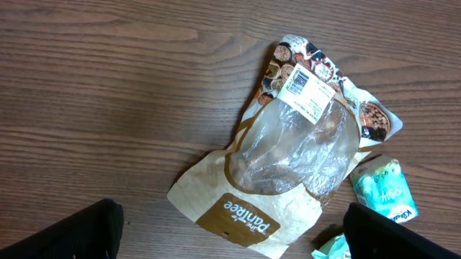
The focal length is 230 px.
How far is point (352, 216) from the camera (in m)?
0.090
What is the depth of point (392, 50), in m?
0.275
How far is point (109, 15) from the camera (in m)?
0.242
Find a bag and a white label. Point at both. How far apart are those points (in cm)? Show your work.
Bag: at (253, 193), depth ≈ 22.1 cm
White label: at (306, 93), depth ≈ 21.6 cm
Gap across the image ≈ 10.5 cm
Depth gap = 22.1 - 21.6 = 0.5 cm
Total distance = sqrt(gap across the image^2 + depth gap^2) = sqrt(10.5^2 + 0.5^2) = 10.5 cm
